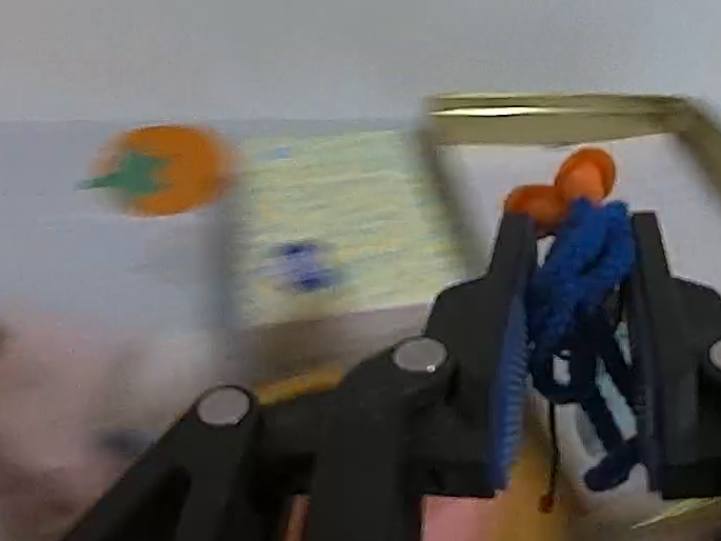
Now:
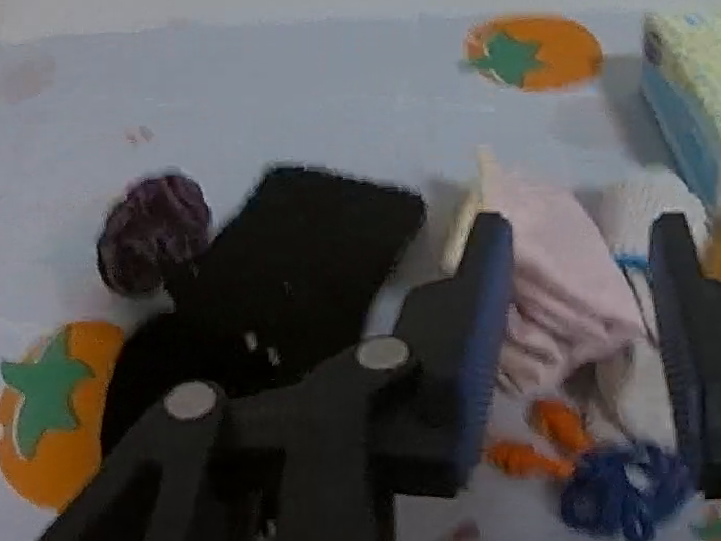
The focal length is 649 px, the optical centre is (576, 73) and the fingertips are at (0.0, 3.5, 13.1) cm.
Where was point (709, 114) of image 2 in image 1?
[235, 273]
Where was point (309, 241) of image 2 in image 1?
out of view
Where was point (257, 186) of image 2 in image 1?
out of view
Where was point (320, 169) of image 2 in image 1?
out of view
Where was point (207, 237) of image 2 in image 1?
out of view
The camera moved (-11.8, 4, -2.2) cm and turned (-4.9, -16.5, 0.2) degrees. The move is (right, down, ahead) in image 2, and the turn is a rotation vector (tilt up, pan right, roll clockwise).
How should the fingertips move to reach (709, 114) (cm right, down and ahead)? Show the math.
Same point in image 1: (235, 273)
Lens distortion: too large to triangulate
Depth ≈ 27.3 cm
Right of the camera = (x - centre x) · depth / focal length = (709 - 576) · 27.3 / 649 = 5.6 cm
Down from the camera = (y - centre y) · depth / focal length = (114 - 73) · 27.3 / 649 = 1.7 cm
From the fingertips = (right, down, depth) - fingertips = (5.6, 1.7, 27.3) - (0.0, 3.5, 13.1) = (5.6, -1.8, 14.2) cm
If I closed now, would that point be between the fingertips? no
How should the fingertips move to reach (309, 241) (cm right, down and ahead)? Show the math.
Same point in image 1: out of view, so can't triangulate
Depth ≈ 22.9 cm
Right of the camera ≈ -10.3 cm
Down from the camera ≈ 6.5 cm
From the fingertips = (right, down, depth) - fingertips = (-10.3, 6.5, 22.9) - (0.0, 3.5, 13.1) = (-10.3, 3.0, 9.8) cm
If I closed now, would that point be between the fingertips? no
